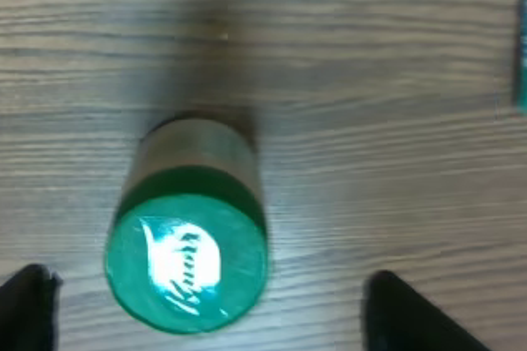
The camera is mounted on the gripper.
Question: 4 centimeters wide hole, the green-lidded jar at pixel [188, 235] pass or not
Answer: no

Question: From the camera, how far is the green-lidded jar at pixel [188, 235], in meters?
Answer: 0.192 meters

